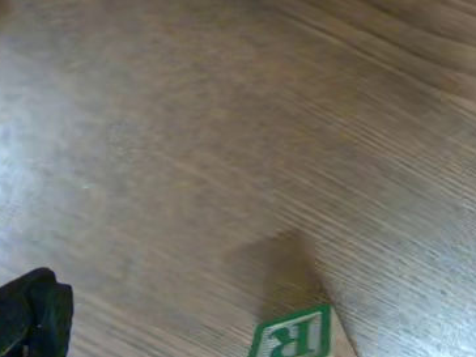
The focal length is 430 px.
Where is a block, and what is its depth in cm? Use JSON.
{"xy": [301, 348], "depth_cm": 13.6}
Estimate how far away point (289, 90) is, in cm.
13.9
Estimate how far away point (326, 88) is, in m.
0.138
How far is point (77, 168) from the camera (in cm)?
15.7
